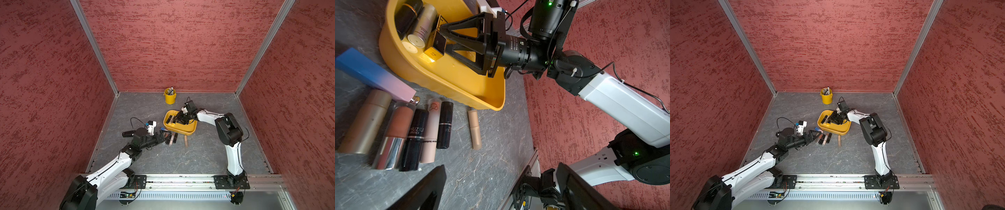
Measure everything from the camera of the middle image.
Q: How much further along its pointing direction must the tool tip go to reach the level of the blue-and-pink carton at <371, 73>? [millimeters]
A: 68
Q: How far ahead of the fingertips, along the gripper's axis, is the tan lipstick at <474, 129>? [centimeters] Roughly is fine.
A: 15
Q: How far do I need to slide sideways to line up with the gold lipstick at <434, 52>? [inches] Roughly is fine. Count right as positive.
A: -5
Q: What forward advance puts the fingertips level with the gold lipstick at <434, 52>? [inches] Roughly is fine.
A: 6
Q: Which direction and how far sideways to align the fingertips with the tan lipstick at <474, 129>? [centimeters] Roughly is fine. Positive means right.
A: -6
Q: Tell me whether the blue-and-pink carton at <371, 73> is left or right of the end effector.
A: left
